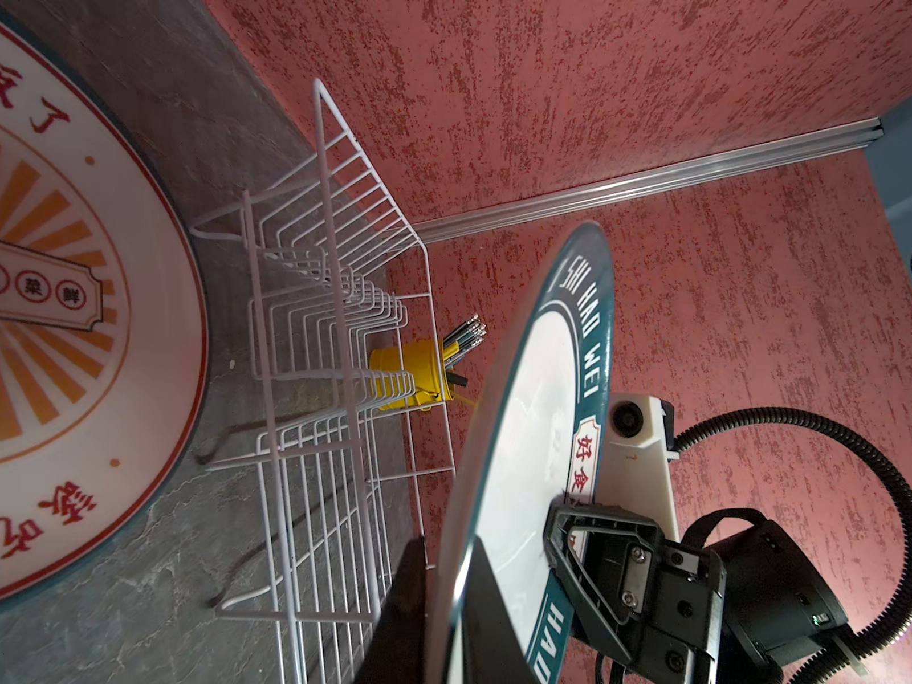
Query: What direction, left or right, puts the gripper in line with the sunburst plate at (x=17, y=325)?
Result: Left, no doubt.
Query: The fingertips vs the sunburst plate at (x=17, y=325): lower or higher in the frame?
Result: In the frame, the fingertips appear lower than the sunburst plate at (x=17, y=325).
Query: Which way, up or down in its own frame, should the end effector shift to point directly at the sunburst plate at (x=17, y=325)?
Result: You'd move up.
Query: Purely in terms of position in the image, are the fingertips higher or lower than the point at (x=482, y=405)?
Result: The fingertips are lower in the image.
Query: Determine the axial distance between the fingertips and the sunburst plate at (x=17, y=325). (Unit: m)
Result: 0.080 metres in the pointing direction.
